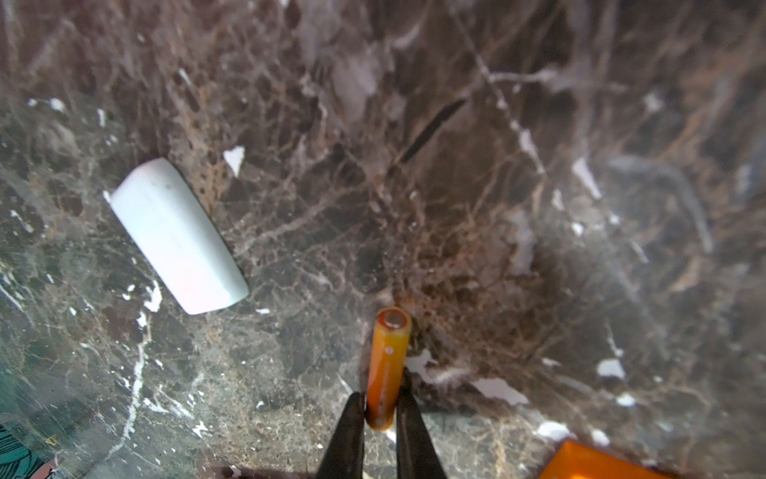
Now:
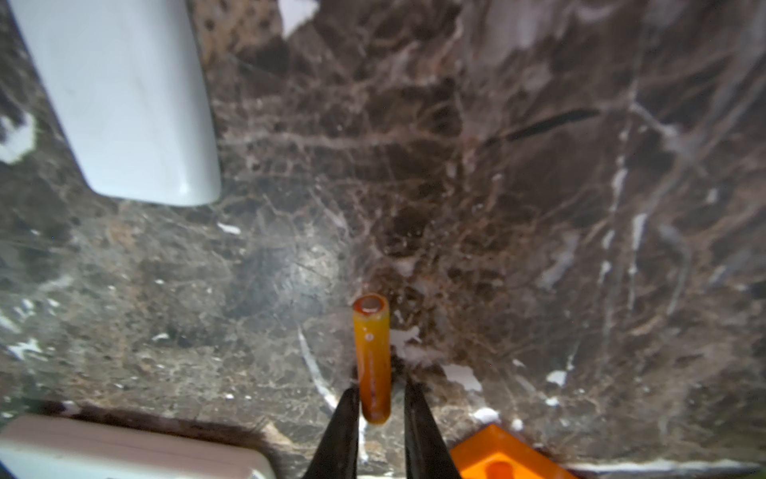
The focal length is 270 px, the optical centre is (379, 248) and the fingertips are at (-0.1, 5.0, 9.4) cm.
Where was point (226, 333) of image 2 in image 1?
[294, 392]
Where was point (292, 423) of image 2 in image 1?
[374, 465]
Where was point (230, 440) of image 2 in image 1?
out of view
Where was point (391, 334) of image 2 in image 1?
[409, 361]
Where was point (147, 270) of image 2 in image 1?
[234, 356]
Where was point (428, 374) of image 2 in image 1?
[464, 395]
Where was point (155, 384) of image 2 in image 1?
[271, 444]
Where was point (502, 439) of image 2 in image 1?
[586, 459]
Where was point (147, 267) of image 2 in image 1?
[233, 354]
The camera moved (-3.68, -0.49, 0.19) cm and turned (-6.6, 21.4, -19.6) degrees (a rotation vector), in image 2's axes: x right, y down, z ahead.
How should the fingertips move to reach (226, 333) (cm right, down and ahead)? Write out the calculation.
Same point in image 1: (294, 392)
Lens distortion: small
With the camera's turn undone = (294, 392) rotated by (6.6, -21.4, 19.6) degrees = (120, 323)
Disparity in x = 120 - 226 = -106 px
Pixels from centre = 120 - 379 = -259 px
Depth = (focal length * move right - pixels from centre * move ahead) / disparity = (270 * (-3.68) - (-259) * 0.19) / (-106) = (-993.6 - (-49.21)) / (-106) = -944.39 / (-106) = 8.9 cm
Right of the camera ≈ -5.1 cm
Down from the camera ≈ 2.6 cm
From the fingertips = (right, down, depth) - fingertips = (-5.1, 2.6, 8.9) - (-0.1, 5.0, 9.4) = (-5.0, -2.4, -0.5) cm
Between the fingers? no
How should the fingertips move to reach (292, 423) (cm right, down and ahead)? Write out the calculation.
Same point in image 1: (374, 465)
Lens distortion: small
With the camera's turn undone = (374, 465) rotated by (6.6, -21.4, 19.6) degrees = (200, 410)
Disparity in x = 200 - 292 = -92 px
Pixels from centre = 200 - 379 = -179 px
Depth = (focal length * move right - pixels from centre * move ahead) / disparity = (270 * (-3.68) - (-179) * 0.19) / (-92) = (-993.6 - (-34.01)) / (-92) = -959.59 / (-92) = 10.4 cm
Right of the camera ≈ -3.4 cm
Down from the camera ≈ 6.3 cm
From the fingertips = (right, down, depth) - fingertips = (-3.4, 6.3, 10.4) - (-0.1, 5.0, 9.4) = (-3.3, 1.3, 1.0) cm
Between the fingers? maybe
